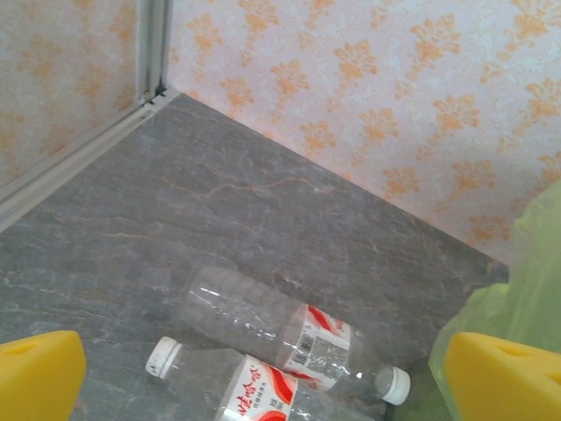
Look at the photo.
Prompt: Does the barcoded bottle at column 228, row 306 fall outside a 97 millimeters radius around the gripper's fingertips? True or false?
Response: true

Prompt: Pretend the robot grabs the red-and-white label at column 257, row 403 and brings it to the white cap at column 164, row 353. Does the gripper carry it left or right in the frame?
Response: left

Prompt: Which way in the image should the gripper move, vertically, to close in on the red-and-white label? Reply with up or down.
Response: down

